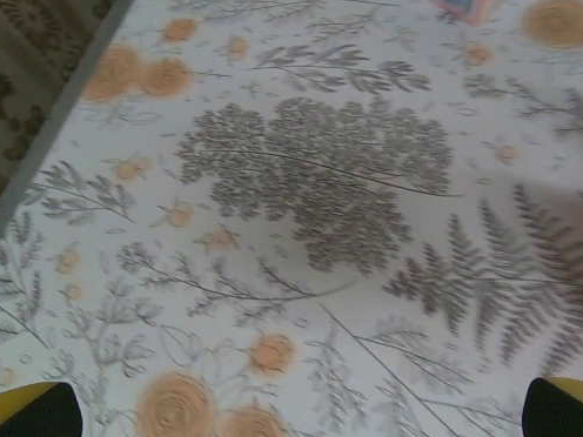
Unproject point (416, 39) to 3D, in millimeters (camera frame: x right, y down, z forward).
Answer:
(76, -109, 280)

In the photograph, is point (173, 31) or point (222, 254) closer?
point (222, 254)

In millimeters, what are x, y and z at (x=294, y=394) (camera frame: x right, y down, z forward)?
(1, 83, 214)

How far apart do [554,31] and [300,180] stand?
173mm

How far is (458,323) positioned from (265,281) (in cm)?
9.7

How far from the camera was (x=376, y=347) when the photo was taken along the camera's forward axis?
217 millimetres

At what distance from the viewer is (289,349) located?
0.222m

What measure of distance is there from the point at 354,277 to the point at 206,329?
0.262 feet

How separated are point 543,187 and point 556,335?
0.075m

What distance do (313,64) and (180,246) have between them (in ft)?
0.449

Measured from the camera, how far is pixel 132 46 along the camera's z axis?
1.025 ft

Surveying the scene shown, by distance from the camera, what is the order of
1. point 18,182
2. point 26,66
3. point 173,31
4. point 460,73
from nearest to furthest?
1. point 460,73
2. point 18,182
3. point 173,31
4. point 26,66

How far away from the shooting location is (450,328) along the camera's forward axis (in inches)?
8.47

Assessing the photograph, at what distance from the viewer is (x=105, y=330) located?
24.0 centimetres

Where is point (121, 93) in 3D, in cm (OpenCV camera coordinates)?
(-11.0, -8.1, 29.8)

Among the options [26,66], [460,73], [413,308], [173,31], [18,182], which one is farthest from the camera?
[26,66]

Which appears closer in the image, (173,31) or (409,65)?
(409,65)

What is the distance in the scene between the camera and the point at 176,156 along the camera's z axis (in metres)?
0.274

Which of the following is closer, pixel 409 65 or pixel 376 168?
pixel 376 168

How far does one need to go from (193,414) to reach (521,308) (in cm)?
16.5

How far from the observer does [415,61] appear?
0.899 ft

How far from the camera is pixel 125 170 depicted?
0.903ft

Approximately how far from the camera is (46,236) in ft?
0.874
